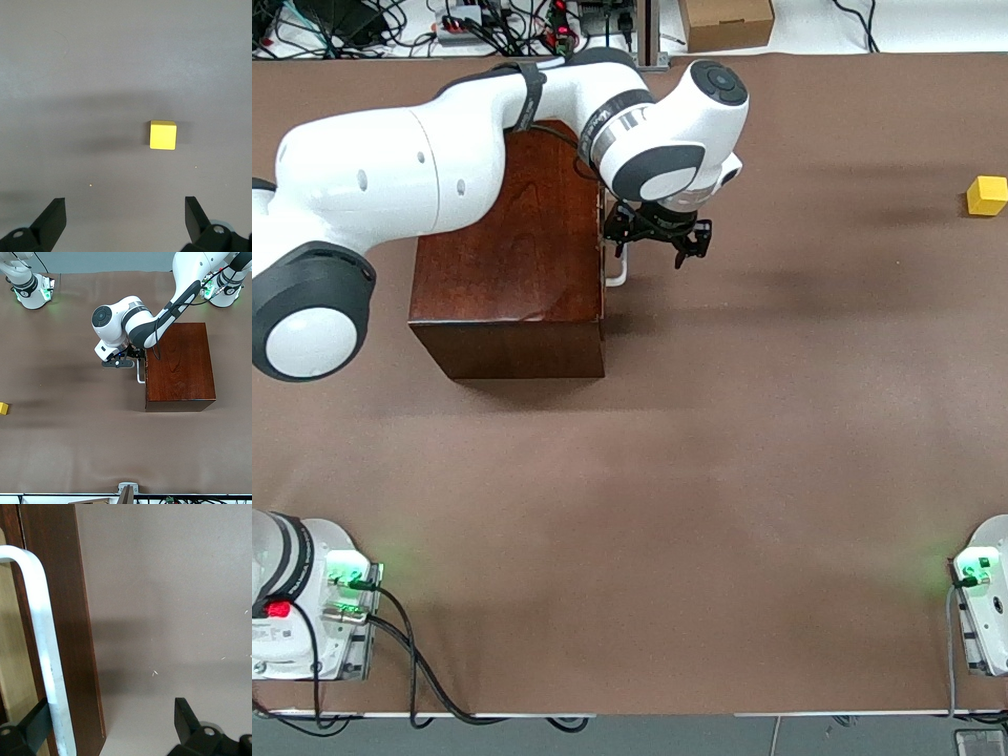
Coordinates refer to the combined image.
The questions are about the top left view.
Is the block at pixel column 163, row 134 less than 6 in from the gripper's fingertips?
No
